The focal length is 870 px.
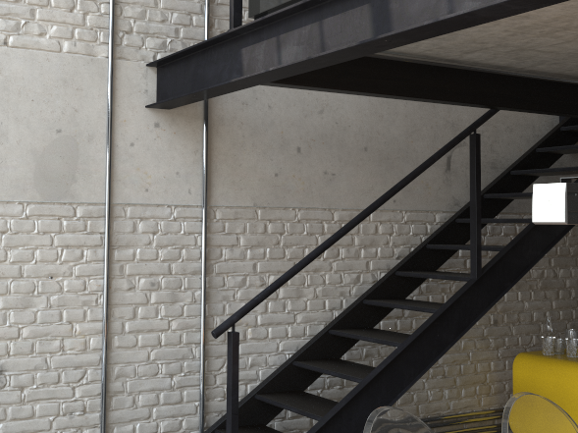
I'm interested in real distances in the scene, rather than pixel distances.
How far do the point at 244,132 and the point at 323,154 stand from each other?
56cm

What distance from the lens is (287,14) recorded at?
3.55m

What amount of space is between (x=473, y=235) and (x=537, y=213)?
2193mm

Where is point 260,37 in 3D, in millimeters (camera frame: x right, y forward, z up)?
(-125, 3780, 786)

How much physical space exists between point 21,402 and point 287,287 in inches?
65.1

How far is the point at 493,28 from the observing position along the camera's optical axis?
12.4ft

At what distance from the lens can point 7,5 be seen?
432 cm

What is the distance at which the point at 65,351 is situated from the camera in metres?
4.50

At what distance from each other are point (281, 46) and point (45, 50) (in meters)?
1.48

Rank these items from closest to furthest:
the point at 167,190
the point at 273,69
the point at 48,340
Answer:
1. the point at 273,69
2. the point at 48,340
3. the point at 167,190

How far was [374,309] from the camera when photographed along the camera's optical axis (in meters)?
5.26

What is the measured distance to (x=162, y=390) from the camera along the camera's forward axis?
478 cm

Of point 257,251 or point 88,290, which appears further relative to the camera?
point 257,251

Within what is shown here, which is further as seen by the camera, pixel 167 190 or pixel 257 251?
pixel 257 251

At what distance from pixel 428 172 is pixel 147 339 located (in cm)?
221

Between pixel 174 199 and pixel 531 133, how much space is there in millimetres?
2854

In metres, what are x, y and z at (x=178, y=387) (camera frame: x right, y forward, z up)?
(-0.61, 4.82, -0.94)

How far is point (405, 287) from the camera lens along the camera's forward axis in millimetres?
5389

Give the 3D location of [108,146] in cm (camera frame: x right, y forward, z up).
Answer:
(-96, 458, 37)

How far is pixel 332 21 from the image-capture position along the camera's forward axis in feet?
10.9

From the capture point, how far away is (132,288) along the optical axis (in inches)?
184

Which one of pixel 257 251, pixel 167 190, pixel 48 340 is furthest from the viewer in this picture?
pixel 257 251
